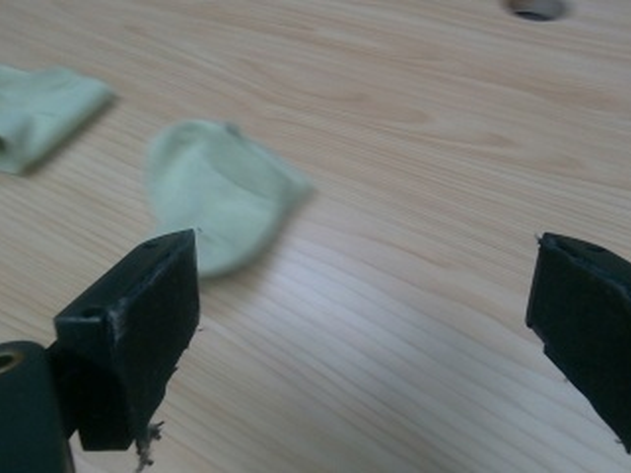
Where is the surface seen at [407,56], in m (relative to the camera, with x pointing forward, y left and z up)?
(0.301, -0.065, 0.127)

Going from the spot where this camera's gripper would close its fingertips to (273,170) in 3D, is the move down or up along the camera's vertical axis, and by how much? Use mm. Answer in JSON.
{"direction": "up", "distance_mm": 43}

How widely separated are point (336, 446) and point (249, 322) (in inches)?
2.43

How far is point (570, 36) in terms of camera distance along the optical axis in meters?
0.306

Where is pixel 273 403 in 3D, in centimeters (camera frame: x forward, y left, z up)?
(16.6, 1.6, -6.4)

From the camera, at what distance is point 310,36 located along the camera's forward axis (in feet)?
1.062

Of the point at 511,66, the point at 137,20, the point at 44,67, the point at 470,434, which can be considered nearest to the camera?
the point at 470,434

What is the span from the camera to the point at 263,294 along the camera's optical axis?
0.194 metres

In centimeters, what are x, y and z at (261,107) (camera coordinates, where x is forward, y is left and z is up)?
(27.4, 3.4, 8.3)

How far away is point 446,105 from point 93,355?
253 mm

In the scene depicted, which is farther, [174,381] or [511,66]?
[511,66]

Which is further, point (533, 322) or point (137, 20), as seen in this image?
point (137, 20)

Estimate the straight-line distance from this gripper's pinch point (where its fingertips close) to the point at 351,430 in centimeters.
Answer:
8.0

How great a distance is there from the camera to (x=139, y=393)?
7.1 centimetres

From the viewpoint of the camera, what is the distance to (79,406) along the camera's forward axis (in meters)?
0.067

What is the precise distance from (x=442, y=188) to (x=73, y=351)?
0.645ft

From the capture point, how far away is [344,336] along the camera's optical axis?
0.180m

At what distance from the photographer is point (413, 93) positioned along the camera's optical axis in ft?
0.903

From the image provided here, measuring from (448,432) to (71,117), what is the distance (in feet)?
0.874

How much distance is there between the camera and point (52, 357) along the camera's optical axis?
0.211 ft

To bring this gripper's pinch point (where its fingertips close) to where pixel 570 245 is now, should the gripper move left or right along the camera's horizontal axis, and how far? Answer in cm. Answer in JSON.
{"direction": "right", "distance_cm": 4.0}

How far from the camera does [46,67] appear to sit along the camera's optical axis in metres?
0.318

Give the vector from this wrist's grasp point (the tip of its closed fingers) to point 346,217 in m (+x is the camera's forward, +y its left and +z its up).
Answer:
(0.106, -0.005, 0.016)

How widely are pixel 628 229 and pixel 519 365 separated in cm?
9.6

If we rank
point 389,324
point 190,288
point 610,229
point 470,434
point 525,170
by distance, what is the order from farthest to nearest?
point 525,170
point 610,229
point 389,324
point 470,434
point 190,288

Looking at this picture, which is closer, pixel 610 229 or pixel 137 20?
pixel 610 229

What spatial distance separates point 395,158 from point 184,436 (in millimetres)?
171
